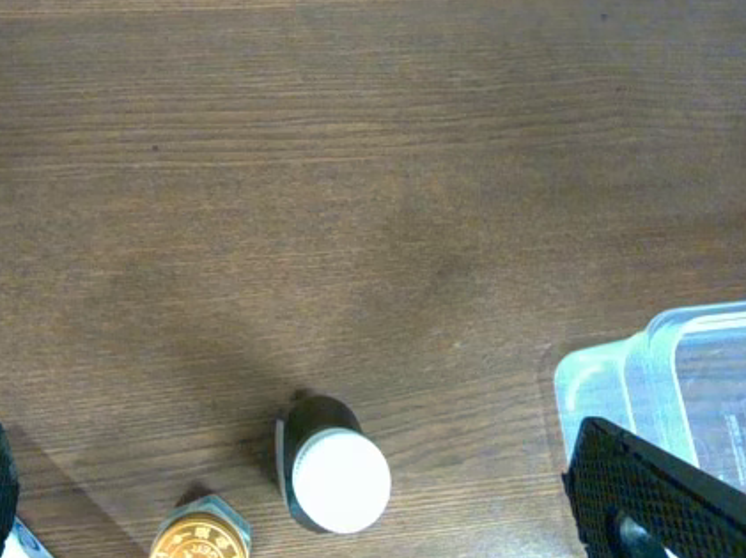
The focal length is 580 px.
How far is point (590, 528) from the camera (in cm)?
9.0
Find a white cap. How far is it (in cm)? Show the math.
Pixel: (341, 470)
Endpoints: (305, 444), (378, 517)
Span in pixels = √((378 − 305)² + (517 − 444)²) = 103 px
Physical span ≈ 3.2 cm
Depth = focal length × physical span / span in pixels = 580 × 3.2 / 103 = 18.0 cm
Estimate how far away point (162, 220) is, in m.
0.313
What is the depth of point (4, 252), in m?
0.302
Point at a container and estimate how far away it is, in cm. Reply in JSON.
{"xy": [730, 383], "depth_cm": 31.0}
